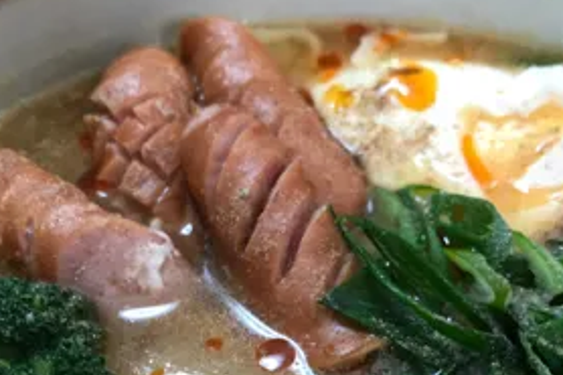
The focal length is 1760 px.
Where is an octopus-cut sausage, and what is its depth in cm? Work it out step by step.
Position in the image: (272, 232)
Edge pixels: (205, 110), (347, 367)
Size in the image = sqrt((347 - 205)^2 + (367 - 110)^2) = 294 px
Real size ≈ 4.6 cm
Distance = focal length * real size / size in the image = 1760 * 4.6 / 294 = 27.5 cm
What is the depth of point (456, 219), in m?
0.278
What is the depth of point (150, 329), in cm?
27.4
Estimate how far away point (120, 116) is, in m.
0.293
